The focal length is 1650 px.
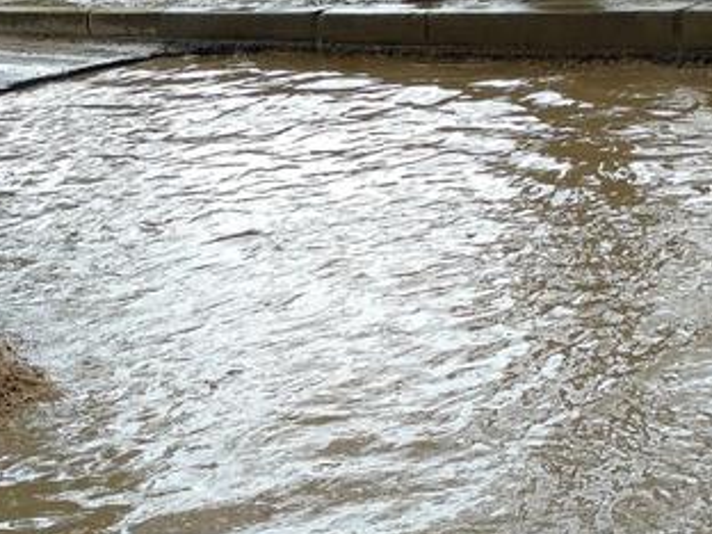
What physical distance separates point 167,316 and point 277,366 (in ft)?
2.50

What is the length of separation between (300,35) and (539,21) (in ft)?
6.27

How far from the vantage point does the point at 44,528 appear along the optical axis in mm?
4281

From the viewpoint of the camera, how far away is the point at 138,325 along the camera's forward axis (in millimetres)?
5649

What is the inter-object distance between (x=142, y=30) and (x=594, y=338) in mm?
7538

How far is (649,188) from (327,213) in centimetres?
125

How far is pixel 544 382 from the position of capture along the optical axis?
4670mm

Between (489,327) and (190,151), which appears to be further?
(190,151)

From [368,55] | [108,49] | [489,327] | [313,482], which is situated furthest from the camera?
[108,49]

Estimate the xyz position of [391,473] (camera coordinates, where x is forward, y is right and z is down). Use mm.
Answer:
(4234, 86, 520)

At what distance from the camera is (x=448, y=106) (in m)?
8.19

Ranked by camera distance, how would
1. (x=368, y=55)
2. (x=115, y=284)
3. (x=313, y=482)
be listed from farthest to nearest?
1. (x=368, y=55)
2. (x=115, y=284)
3. (x=313, y=482)

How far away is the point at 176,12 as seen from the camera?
37.5 feet

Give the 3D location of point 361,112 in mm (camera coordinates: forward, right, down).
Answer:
(8308, 27, -778)

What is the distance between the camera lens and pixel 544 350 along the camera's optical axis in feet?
16.1

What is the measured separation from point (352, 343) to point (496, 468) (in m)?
1.07

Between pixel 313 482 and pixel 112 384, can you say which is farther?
pixel 112 384

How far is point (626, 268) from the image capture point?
549cm

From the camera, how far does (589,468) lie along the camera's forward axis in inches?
162

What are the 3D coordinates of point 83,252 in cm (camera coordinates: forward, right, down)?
(665, -111, -6)

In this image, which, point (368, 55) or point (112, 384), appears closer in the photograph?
point (112, 384)

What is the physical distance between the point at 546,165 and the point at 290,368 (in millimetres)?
2197

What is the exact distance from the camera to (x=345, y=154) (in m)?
7.49
